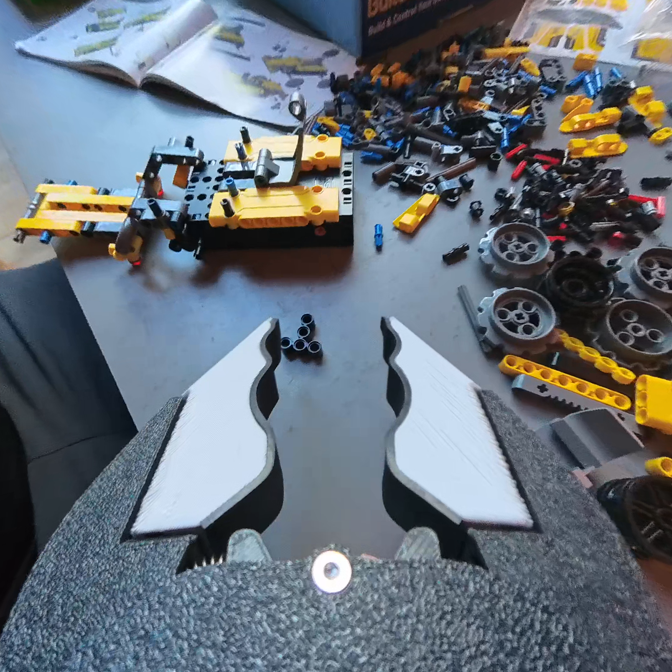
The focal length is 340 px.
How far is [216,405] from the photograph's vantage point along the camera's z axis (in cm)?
8.8

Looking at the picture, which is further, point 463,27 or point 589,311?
point 463,27

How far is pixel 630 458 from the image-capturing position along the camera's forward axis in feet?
0.471

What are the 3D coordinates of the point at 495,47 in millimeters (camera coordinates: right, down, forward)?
(135, -241, 302)

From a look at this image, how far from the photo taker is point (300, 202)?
0.633ft

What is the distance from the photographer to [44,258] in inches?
46.97

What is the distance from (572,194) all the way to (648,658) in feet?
0.768

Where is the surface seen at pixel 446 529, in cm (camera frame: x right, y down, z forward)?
(2.1, 3.7, 6.2)

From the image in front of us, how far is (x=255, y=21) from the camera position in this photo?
0.347 meters

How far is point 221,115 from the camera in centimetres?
29.8

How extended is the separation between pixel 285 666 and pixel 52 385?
32.7 centimetres

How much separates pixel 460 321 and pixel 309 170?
131 millimetres

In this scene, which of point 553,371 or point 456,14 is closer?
point 553,371

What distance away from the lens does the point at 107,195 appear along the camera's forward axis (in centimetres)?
24.1

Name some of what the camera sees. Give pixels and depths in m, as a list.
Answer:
- small black connector [302,339]: 0.181 m

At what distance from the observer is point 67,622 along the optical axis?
0.046 m

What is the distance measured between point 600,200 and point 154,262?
0.280m

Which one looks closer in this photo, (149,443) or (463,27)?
(149,443)
